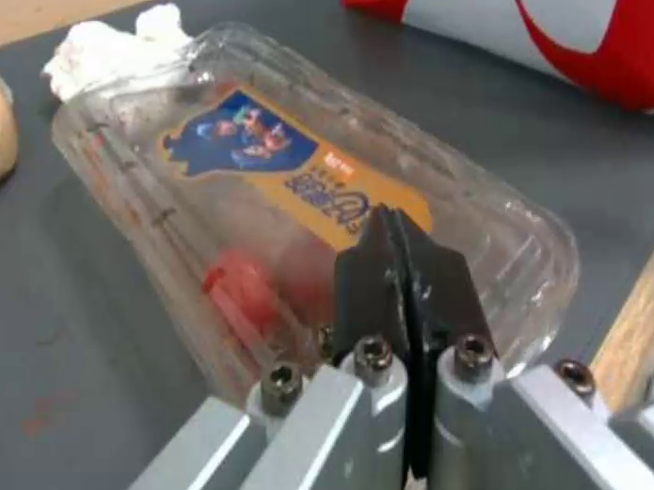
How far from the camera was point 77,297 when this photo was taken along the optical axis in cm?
18.6

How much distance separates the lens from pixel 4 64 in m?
0.324

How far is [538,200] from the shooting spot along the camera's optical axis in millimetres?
219

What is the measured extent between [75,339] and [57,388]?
0.017m

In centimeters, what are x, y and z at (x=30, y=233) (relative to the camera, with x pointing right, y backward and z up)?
(-13.2, -21.0, 0.4)

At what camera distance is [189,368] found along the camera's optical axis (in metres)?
0.168

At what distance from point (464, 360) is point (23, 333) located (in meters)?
0.165

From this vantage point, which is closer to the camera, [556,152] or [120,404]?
[120,404]

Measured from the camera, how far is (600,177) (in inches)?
9.07

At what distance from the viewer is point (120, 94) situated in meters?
0.248

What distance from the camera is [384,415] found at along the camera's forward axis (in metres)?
0.089

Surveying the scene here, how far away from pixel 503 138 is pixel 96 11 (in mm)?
345

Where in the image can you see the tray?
[276, 183]

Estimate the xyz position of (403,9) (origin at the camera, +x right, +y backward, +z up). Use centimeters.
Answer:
(5.7, -33.5, 13.1)

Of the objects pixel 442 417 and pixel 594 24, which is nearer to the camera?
pixel 442 417

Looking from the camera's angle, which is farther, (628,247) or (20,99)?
(20,99)

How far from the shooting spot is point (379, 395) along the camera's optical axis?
9.0 centimetres

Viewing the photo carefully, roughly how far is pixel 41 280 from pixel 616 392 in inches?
8.79
